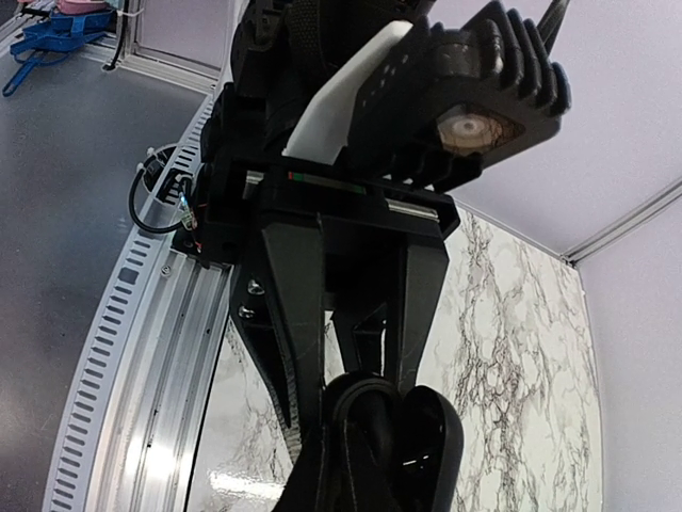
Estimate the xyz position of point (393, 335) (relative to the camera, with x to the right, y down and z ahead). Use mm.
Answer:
(21, 27, 120)

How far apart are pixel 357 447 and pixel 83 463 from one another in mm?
304

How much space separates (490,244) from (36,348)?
656 mm

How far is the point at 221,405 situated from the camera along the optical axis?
31.4 cm

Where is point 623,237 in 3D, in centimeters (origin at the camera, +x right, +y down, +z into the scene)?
(65.5, -3.6, 64.6)

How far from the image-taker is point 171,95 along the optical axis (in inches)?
18.10

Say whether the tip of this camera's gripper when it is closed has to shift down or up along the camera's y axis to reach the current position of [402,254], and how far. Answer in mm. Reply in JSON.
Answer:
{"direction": "up", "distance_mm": 52}

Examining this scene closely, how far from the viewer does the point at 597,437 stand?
51.1 cm

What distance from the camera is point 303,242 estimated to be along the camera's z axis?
0.11 m

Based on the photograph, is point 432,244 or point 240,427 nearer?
point 432,244

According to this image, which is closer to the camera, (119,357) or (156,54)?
(119,357)

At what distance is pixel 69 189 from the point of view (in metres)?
0.34

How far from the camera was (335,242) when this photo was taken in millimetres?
130

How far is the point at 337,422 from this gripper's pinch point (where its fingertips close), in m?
0.005

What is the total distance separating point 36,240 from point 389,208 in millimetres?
369

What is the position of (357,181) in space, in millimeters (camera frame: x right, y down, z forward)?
(9, -26, 134)

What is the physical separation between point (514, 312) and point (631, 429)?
14.54 inches

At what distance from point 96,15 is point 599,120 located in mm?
855

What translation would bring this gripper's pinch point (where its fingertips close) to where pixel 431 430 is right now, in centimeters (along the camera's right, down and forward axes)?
(2.7, -0.2, -0.1)

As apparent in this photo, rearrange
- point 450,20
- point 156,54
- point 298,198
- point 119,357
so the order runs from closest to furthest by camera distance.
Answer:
1. point 298,198
2. point 119,357
3. point 450,20
4. point 156,54

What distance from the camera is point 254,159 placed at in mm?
122

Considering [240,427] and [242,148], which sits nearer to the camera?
[242,148]

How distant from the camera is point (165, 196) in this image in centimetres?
39.1

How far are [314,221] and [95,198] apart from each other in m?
0.35

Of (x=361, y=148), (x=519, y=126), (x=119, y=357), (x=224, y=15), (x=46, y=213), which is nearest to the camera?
(x=519, y=126)

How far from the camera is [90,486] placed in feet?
0.74

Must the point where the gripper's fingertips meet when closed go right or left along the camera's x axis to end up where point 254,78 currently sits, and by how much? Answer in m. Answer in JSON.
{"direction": "left", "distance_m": 0.051}
